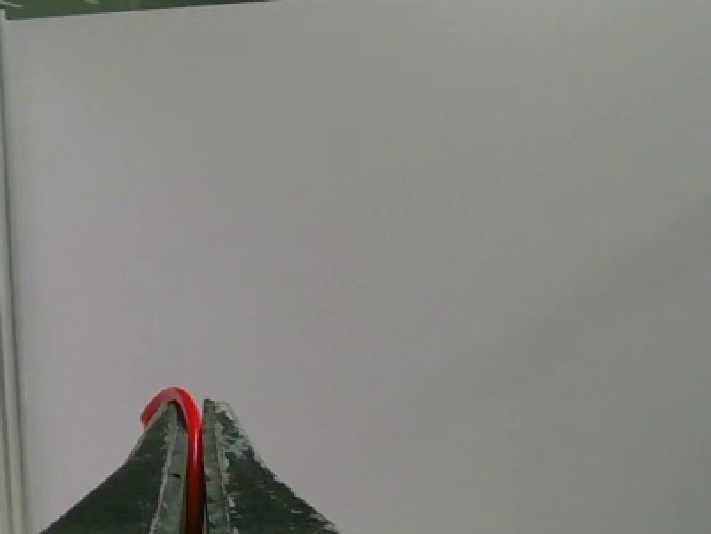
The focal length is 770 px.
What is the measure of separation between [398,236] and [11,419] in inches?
22.64

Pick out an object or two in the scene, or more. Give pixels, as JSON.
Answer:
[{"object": "red cable", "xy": [195, 462]}]

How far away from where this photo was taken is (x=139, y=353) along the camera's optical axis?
0.941m

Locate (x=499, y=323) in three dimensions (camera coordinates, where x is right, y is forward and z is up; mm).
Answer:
(147, 852, -62)

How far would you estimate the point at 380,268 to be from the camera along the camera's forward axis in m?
0.869

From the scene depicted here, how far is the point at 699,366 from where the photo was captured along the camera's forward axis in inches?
32.32

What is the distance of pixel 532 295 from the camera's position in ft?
2.763

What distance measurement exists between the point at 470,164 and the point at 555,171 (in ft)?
0.269

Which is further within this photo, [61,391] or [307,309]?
[61,391]

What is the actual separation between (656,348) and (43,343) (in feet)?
2.368

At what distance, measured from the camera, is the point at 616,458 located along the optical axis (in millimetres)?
847

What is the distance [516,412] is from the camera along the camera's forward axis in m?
0.861

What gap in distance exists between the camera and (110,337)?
947 millimetres

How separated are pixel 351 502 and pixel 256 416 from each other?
0.152m

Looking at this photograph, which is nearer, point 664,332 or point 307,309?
point 664,332

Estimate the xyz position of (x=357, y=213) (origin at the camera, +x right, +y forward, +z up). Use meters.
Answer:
(-0.001, 0.866, 0.057)

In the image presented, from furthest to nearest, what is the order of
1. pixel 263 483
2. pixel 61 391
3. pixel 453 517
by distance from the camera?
pixel 61 391, pixel 453 517, pixel 263 483

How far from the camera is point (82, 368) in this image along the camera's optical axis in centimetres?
96.1
